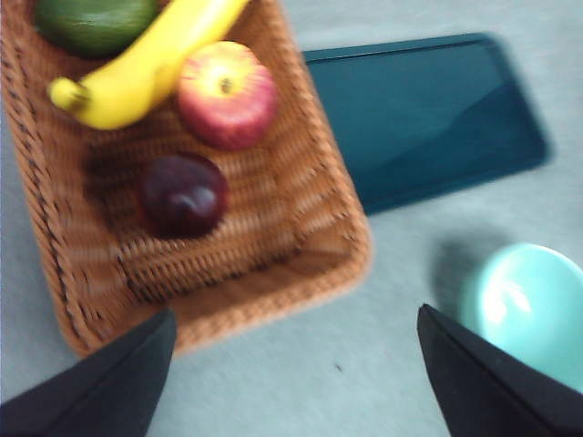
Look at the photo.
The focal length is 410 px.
If a vertical line swept across the image from left to right, which would it hit last: the green fruit at (89, 27) or the dark maroon plum?
A. the green fruit
B. the dark maroon plum
=> B
If you rotated this photo by 180 degrees, would the dark maroon plum be the higher of the two, compared with the green fruit at (89, 27)?
A. yes
B. no
=> A
From the camera's view, can you rule out the banana being to the left of the apple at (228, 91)?
A. yes
B. no
=> B
In a horizontally flipped copy of this photo, which side would the banana be on compared with the apple, left or right?
A. left
B. right
=> B
If you nudge a selection box from the dark maroon plum to the green fruit at (89, 27) on this image using arrow keys, do you press right or left?
A. left
B. right
=> A
